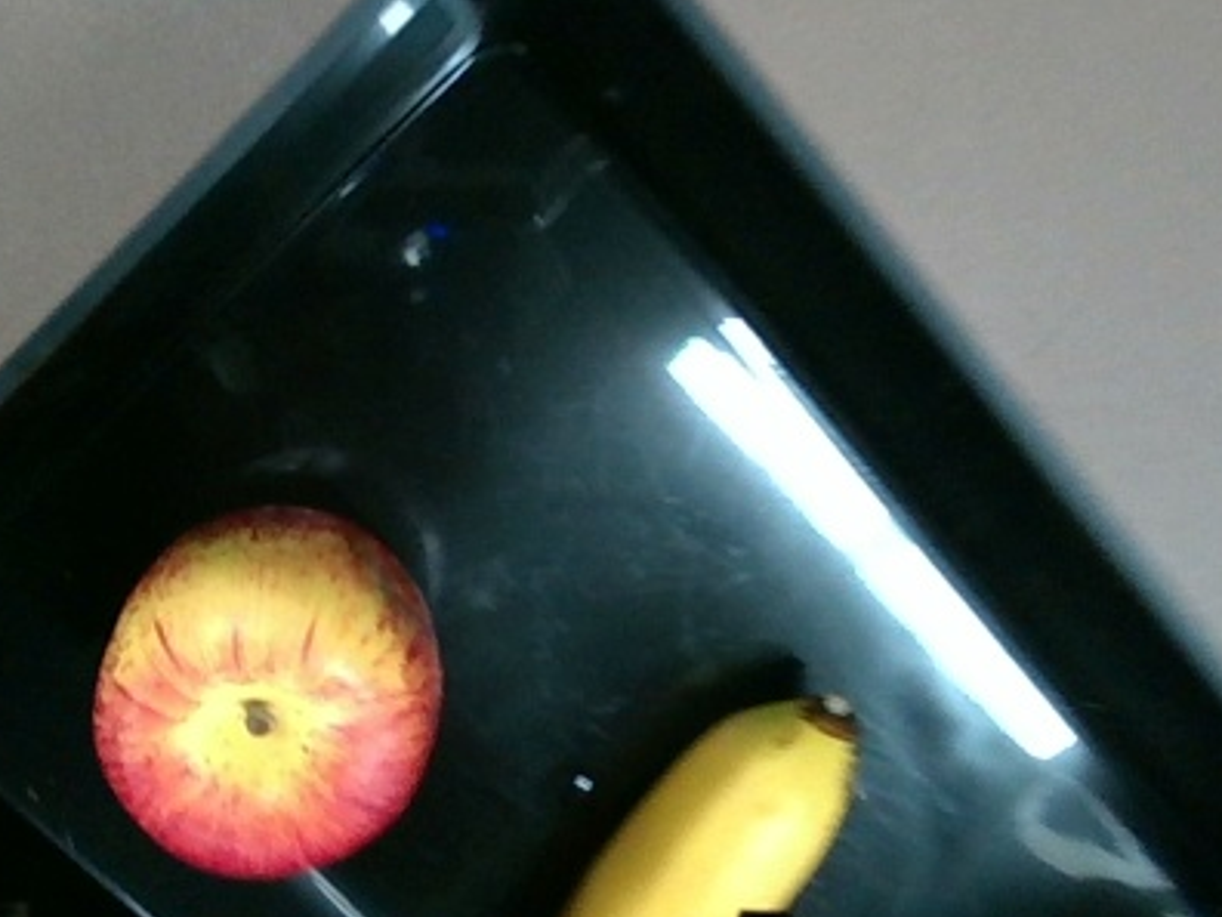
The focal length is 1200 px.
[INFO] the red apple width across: 6.7 cm
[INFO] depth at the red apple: 22.0 cm
